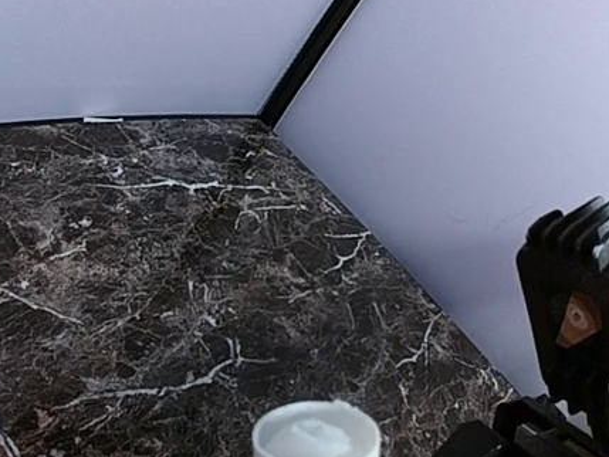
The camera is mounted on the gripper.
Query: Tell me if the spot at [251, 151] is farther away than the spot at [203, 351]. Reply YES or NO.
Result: YES
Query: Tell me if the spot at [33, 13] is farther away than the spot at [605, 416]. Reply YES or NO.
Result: YES
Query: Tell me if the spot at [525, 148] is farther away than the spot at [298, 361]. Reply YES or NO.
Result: YES
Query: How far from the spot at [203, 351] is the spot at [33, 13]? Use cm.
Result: 41.0
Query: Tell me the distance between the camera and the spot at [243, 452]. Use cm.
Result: 37.6
